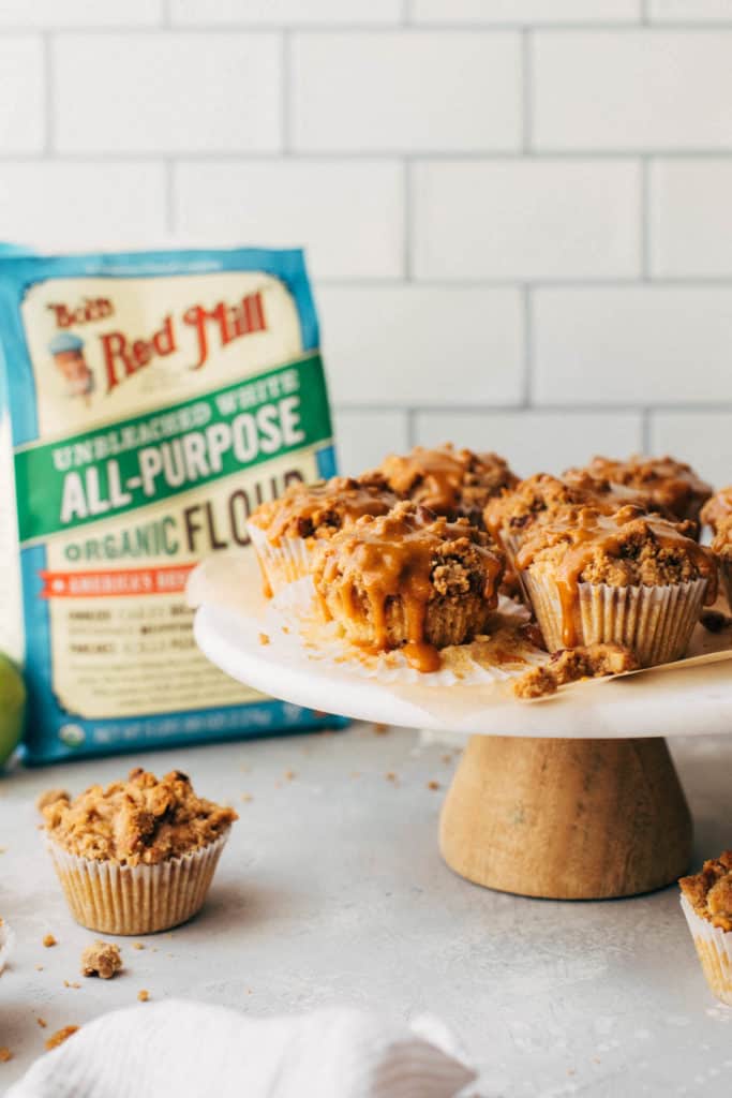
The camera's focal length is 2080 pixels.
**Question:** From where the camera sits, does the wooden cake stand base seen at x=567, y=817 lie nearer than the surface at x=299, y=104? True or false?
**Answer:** True

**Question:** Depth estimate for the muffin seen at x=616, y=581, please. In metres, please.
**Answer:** ~0.734 metres

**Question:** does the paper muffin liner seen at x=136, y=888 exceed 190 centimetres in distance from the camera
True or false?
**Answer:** False

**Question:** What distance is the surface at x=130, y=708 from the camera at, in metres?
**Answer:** ~0.969 metres

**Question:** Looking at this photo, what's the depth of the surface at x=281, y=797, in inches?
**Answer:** ~35.9 inches

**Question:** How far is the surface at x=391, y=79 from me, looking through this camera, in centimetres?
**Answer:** ~108.1 centimetres

